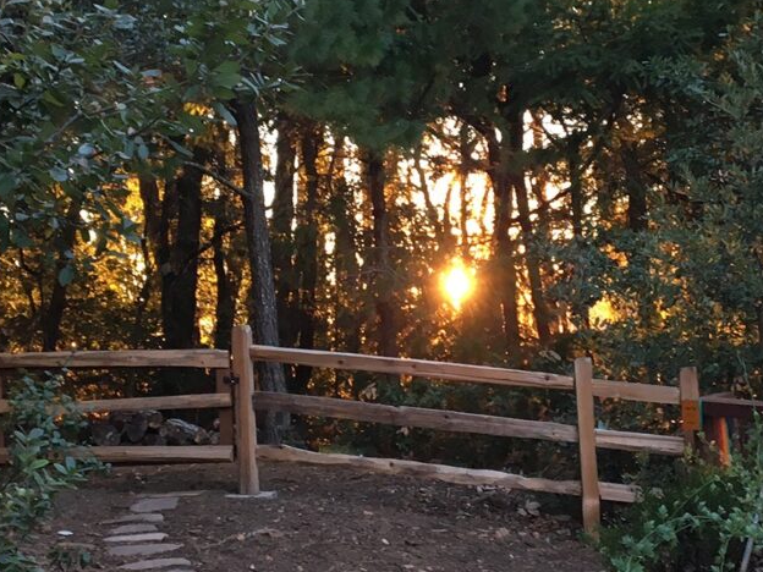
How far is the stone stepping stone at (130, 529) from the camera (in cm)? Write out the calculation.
Edges: (109, 531), (157, 527)
Real size ≈ 28.9 cm
Size in the image = √((157 − 109)² + (531 − 527)²) = 48 px
Focal length ≈ 1030 px
Depth = focal length × real size / size in the image = 1030 × 28.9 / 48 = 620.1 cm
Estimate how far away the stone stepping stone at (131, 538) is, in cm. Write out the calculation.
Edges: (104, 539), (167, 536)
Real size ≈ 36.5 cm
Size in the image = √((167 − 104)² + (539 − 536)²) = 63 px
Depth = focal length × real size / size in the image = 1030 × 36.5 / 63 = 596.7 cm
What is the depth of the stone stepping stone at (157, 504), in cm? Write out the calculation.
Edges: (129, 506), (178, 502)
Real size ≈ 32.0 cm
Size in the image = √((178 − 129)² + (506 − 502)²) = 49 px
Depth = focal length × real size / size in the image = 1030 × 32.0 / 49 = 672.7 cm
